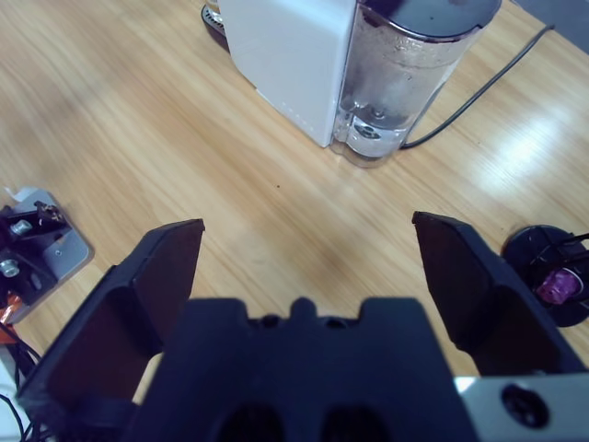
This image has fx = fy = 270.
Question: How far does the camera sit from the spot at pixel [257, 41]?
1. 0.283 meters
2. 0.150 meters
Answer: 1

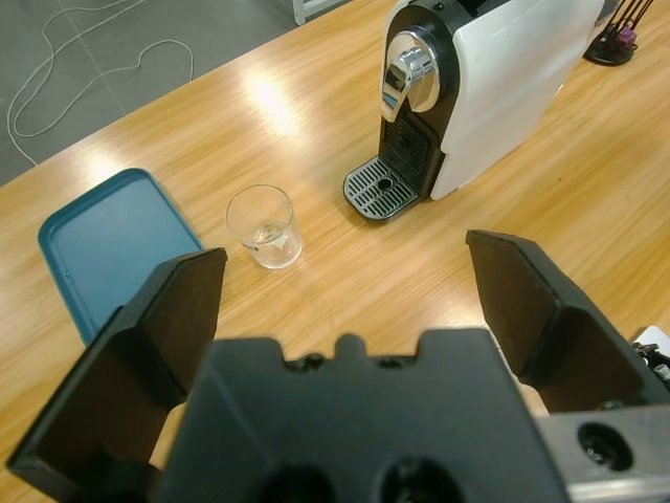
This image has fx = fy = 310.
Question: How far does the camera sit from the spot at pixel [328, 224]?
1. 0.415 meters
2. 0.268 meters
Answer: 1

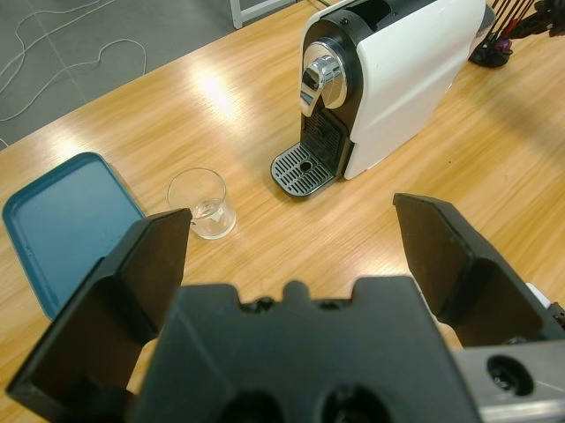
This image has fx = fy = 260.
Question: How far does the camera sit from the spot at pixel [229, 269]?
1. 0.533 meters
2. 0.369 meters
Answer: 2

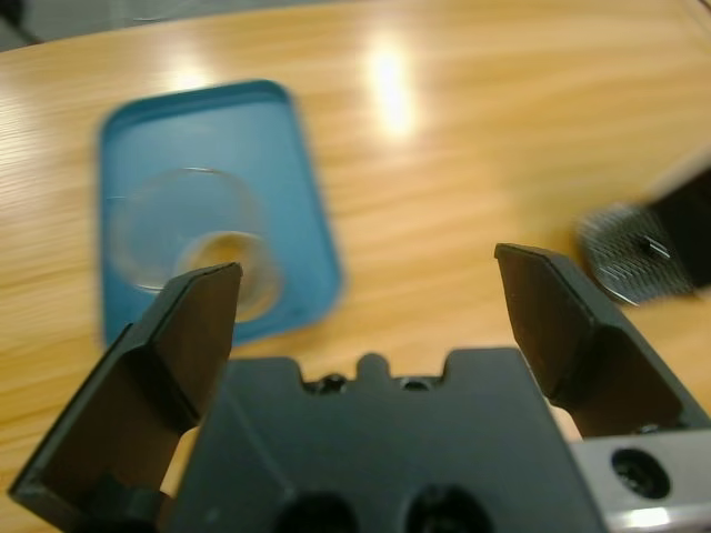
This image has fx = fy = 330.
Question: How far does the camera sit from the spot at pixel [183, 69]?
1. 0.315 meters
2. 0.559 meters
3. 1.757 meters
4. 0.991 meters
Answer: 1

